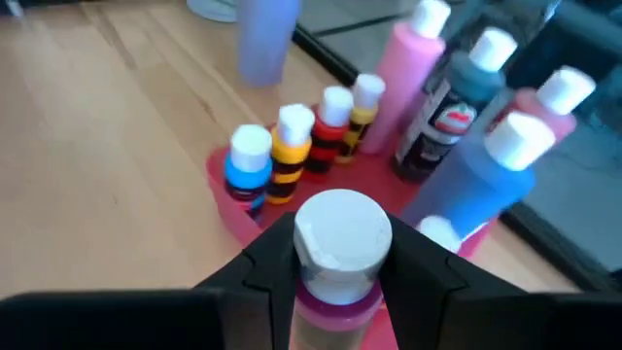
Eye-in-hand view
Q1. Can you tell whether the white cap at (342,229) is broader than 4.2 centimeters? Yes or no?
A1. no

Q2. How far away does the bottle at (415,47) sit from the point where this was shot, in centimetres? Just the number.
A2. 26.9

